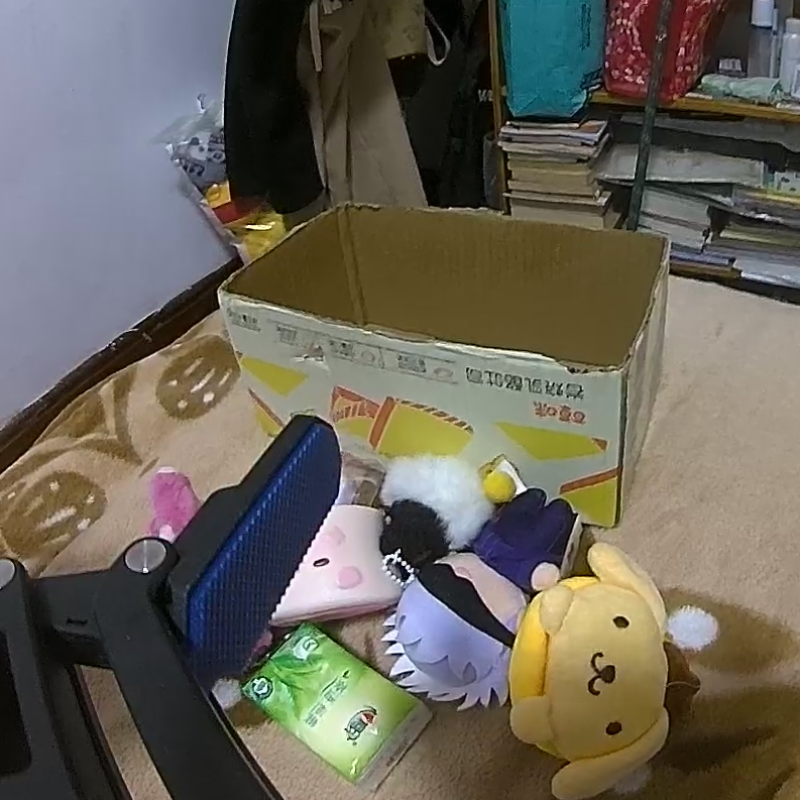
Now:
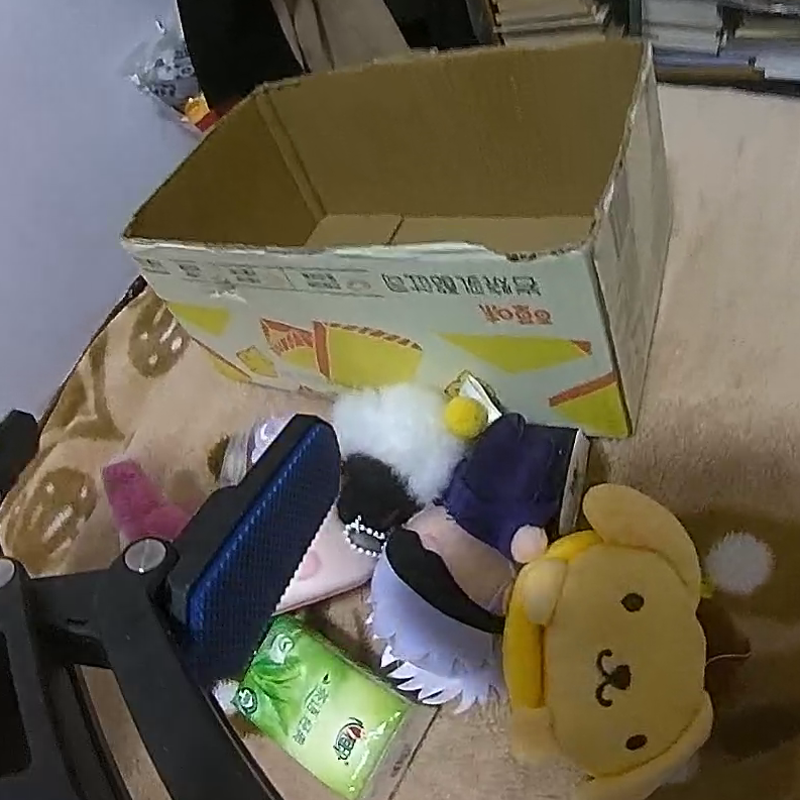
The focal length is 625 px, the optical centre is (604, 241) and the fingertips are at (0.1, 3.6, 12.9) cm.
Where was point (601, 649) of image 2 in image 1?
[595, 651]
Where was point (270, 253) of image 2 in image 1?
[375, 334]
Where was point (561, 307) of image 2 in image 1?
[595, 412]
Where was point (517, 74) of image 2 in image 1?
[561, 243]
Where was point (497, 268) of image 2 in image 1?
[558, 376]
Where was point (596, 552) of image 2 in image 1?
[595, 587]
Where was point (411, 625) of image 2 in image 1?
[434, 634]
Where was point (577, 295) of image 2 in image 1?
[609, 404]
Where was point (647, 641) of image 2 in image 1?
[629, 651]
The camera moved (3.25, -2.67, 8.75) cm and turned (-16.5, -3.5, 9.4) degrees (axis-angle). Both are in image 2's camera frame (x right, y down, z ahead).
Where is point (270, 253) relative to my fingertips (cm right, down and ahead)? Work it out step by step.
Same point in image 1: (375, 334)
Lens distortion: too large to triangulate
Depth ~ 20.9 cm
Right of the camera ~ -12.4 cm
Down from the camera ~ 0.5 cm
Offset = (right, down, depth) - fingertips = (-12.4, 0.5, 20.9) - (0.1, 3.6, 12.9) = (-12.5, -3.1, 8.0) cm
Would the fingertips close on that exact spot? no
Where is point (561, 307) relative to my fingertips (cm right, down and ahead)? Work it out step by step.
Same point in image 1: (595, 412)
Lens distortion: small
Without the rotation = (595, 412) rotated by (16.5, 3.5, -9.4) degrees = (646, 225)
Shift in x = 646 - 561 = 85 px
Pixels from centre = 646 - 604 = 42 px
Depth = (focal length * move right - pixels from centre * move ahead) / shift = (625 * 3.25 - 42 * 8.75) / 85 = (2031.25 - 367.5) / 85 = 1663.75 / 85 = 19.6 cm
Right of the camera = (x - centre x) * depth / focal length = (561 - 604) * 19.6 / 625 = -1.3 cm
Down from the camera = (y - centre y) * depth / focal length = (307 - 241) * 19.6 / 625 = 2.1 cm
Offset = (right, down, depth) - fingertips = (-1.3, 2.1, 19.6) - (0.1, 3.6, 12.9) = (-1.4, -1.5, 6.7) cm
Would the fingertips close on that exact spot? no
